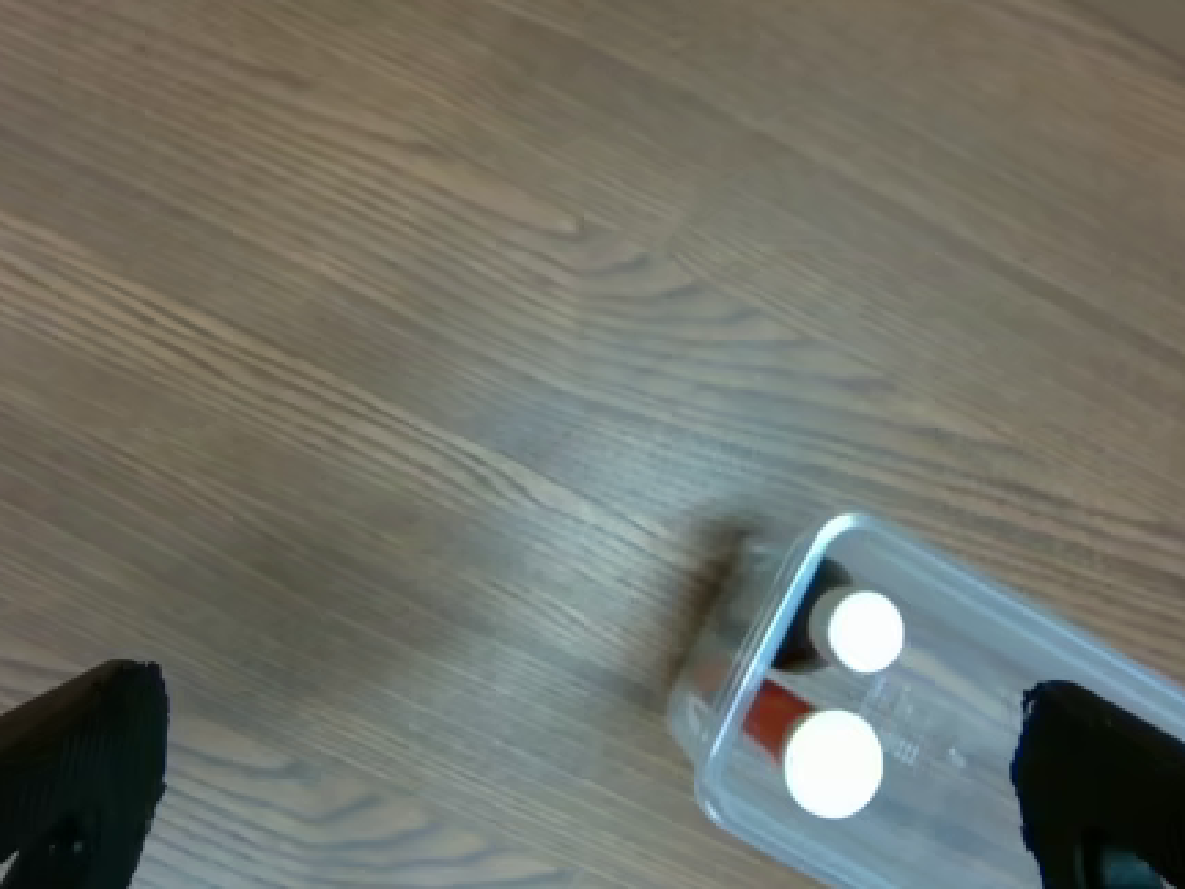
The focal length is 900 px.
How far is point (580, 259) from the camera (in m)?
0.442
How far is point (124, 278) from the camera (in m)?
0.403
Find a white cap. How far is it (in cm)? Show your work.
Location: (832, 761)
Endpoints: (832, 712), (832, 819)
Span in the image = 819 − 712 = 107 px
Real span ≈ 3.5 cm
Distance from the camera = focal length × real span ÷ span in the image = 900 × 3.5 ÷ 107 = 29.4 cm
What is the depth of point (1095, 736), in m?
0.081
